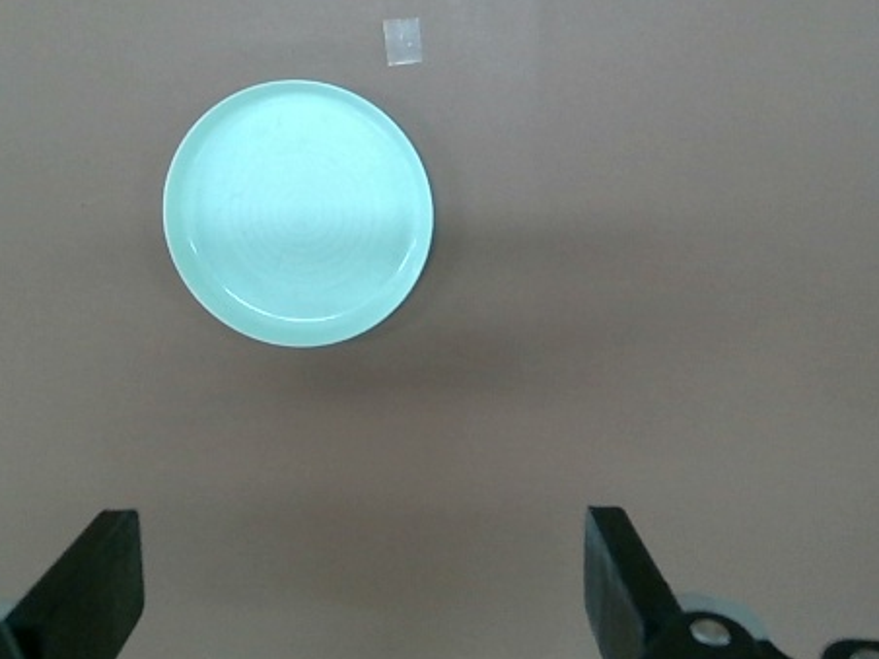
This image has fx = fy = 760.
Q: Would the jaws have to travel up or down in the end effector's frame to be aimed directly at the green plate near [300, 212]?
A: Up
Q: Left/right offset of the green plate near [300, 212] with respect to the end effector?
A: Left 68 mm
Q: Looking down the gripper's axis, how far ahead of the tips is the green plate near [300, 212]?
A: 370 mm
